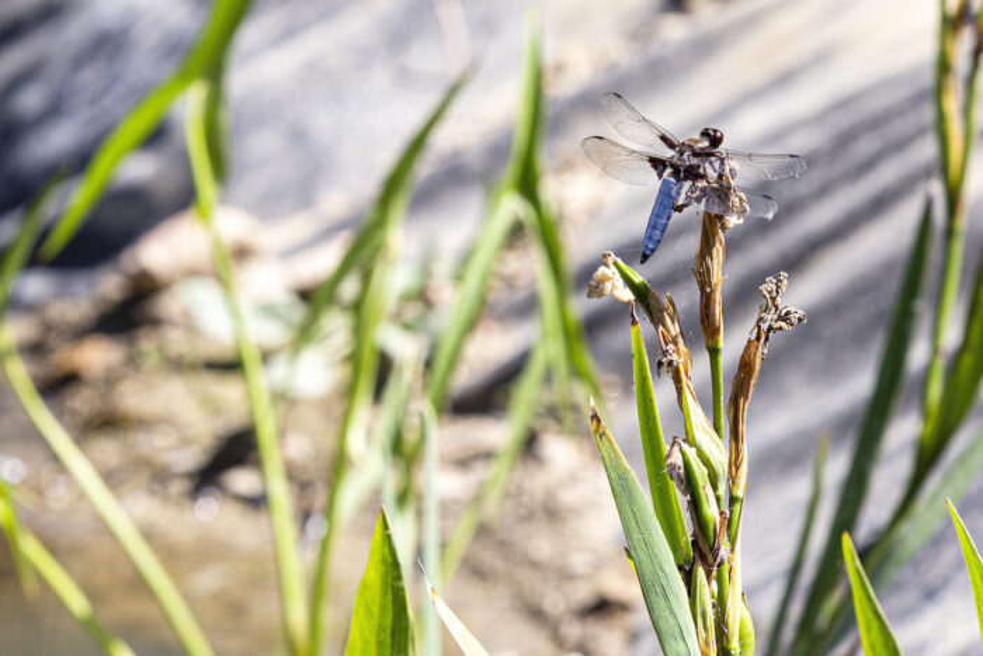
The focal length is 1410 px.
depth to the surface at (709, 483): 34.7 centimeters
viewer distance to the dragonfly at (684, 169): 39.5 centimeters
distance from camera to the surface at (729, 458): 35.8 centimeters
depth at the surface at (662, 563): 35.7 centimeters
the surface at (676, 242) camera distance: 37.8 centimeters
